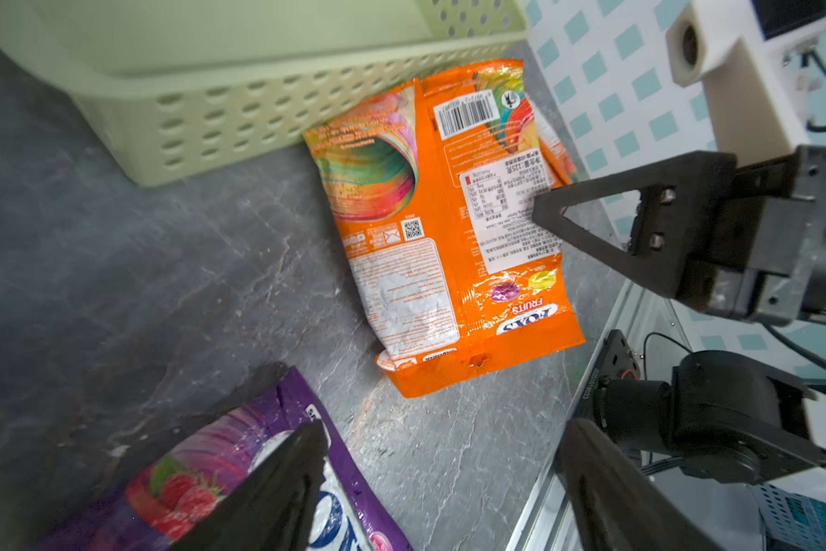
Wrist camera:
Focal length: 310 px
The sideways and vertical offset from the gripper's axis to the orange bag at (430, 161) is 5 millimetres to the left and 57 millimetres up.
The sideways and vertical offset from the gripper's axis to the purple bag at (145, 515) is 109 millimetres to the left and 41 millimetres down.
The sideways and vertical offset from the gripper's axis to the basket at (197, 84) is 83 millimetres to the left and 92 millimetres up.
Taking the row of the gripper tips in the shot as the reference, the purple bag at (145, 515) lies below it.
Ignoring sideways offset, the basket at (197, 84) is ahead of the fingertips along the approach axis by 58 millimetres.
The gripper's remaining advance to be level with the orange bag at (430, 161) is 128 millimetres.
